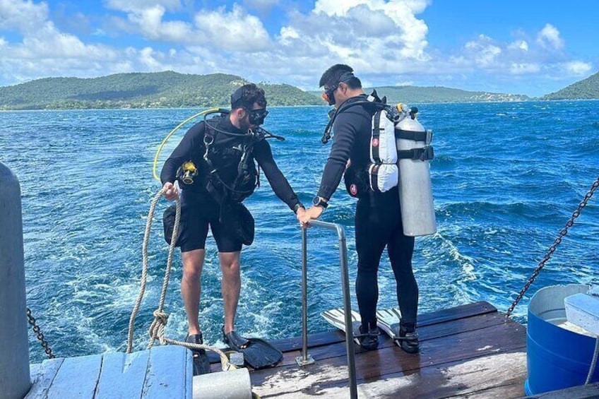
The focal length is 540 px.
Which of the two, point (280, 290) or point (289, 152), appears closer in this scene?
point (280, 290)

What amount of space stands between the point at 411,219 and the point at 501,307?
491 cm

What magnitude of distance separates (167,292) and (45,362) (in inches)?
249

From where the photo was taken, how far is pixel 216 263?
30.8 ft

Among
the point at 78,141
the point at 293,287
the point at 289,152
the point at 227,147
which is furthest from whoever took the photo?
the point at 78,141

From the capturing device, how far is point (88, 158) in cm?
2450

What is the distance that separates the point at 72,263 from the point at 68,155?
17.8 m

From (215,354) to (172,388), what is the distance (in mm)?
2575

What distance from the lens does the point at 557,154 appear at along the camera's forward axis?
85.2 feet

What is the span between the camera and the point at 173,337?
668cm

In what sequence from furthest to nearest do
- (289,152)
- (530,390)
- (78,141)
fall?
(78,141) → (289,152) → (530,390)

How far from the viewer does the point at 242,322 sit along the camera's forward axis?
7176 millimetres

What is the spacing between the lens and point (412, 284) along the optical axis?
407 centimetres

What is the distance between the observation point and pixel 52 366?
186cm

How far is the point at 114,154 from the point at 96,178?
7724 millimetres

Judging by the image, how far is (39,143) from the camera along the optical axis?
3359 centimetres

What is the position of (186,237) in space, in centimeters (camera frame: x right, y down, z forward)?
(-86, 29, 415)

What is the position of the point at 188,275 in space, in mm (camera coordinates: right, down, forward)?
(-852, 579, 4141)

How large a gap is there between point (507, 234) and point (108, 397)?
11391mm

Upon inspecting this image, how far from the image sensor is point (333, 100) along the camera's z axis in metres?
4.01

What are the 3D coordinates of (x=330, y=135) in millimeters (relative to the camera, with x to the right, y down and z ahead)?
(238, -481, 4094)

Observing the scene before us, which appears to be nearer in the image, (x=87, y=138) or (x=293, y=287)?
(x=293, y=287)

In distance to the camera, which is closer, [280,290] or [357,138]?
[357,138]
